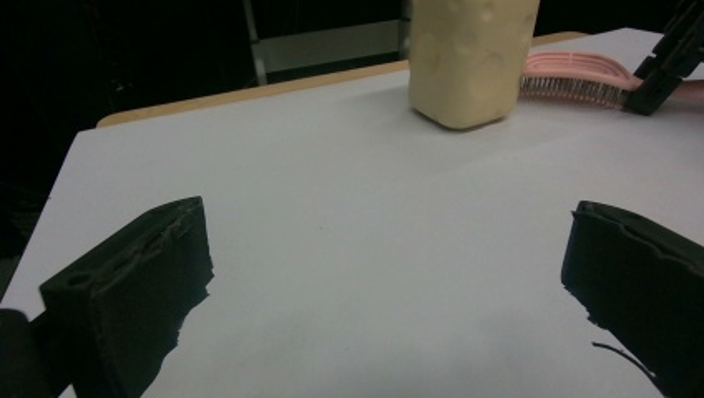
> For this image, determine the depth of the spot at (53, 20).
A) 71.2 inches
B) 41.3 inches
B)
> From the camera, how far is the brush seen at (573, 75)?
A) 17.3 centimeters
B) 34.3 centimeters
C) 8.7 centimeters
B)
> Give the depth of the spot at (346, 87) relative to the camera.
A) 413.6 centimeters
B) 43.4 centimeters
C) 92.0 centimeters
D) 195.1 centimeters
B)
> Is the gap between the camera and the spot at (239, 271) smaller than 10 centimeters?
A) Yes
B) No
B)
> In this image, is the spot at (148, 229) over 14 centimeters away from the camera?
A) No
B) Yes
A)
